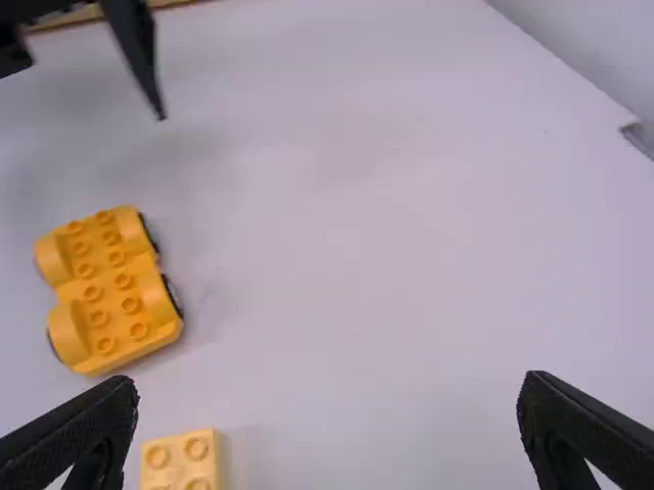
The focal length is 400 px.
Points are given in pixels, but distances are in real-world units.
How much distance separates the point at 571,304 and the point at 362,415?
0.14 meters

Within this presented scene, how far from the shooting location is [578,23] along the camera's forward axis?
1.248ft

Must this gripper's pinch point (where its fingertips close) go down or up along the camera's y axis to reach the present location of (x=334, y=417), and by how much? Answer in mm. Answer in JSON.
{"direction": "down", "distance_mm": 49}

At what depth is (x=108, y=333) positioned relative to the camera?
7.83 inches

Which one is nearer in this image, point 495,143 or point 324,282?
point 324,282

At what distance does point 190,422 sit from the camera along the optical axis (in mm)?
197

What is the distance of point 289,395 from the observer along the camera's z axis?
0.673 feet

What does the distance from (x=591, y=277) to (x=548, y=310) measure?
0.04m

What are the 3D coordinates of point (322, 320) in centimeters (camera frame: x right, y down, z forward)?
(-0.3, 4.0, 22.8)

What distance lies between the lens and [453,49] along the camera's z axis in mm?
384

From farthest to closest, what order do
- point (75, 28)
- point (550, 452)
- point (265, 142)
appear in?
point (75, 28)
point (265, 142)
point (550, 452)

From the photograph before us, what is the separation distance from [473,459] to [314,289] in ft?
0.39

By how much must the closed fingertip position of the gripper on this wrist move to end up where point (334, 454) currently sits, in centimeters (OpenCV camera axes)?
(0.2, 6.3, 9.6)

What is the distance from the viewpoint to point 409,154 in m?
0.30

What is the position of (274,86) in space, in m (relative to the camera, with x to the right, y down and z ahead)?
(-0.046, -0.141, 0.343)

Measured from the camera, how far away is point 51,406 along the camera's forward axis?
0.651ft

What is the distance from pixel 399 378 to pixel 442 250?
0.09 m

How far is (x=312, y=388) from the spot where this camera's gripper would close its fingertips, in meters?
0.12

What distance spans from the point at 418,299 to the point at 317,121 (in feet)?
0.55

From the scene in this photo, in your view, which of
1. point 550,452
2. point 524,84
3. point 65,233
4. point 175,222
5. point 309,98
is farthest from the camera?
point 524,84

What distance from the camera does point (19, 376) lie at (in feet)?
0.68

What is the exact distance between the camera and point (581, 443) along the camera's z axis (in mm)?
73

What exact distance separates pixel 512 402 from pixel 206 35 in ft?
1.31

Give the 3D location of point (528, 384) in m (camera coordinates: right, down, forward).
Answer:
(0.046, 0.031, 0.092)

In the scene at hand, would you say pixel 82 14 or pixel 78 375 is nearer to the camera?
pixel 78 375

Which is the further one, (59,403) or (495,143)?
(495,143)

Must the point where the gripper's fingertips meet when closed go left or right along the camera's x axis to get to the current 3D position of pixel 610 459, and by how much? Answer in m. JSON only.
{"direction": "right", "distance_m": 0.046}
